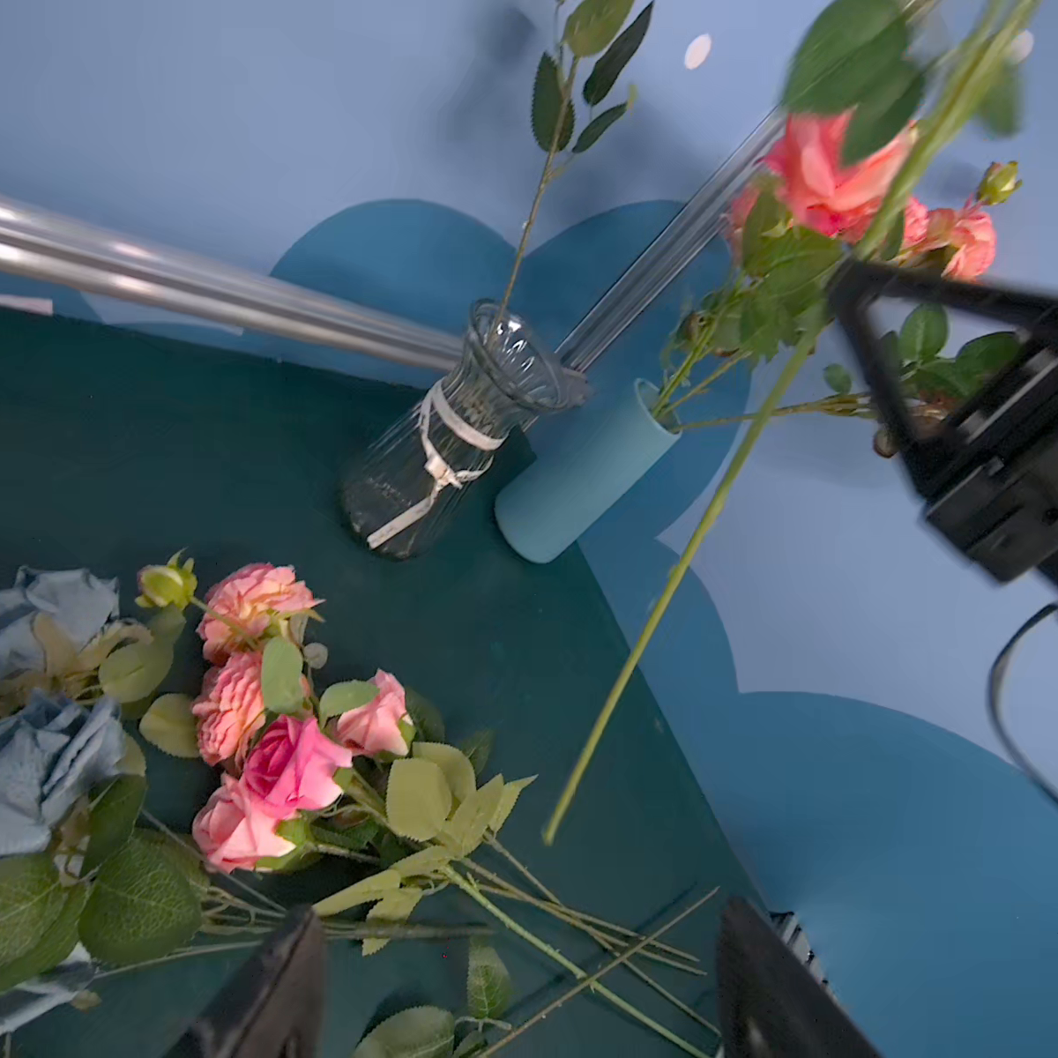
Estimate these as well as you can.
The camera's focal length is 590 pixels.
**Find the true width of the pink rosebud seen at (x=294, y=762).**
~0.054 meters

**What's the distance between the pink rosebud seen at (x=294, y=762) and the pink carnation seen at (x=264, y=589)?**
~0.107 meters

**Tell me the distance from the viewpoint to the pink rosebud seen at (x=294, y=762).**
~0.327 meters

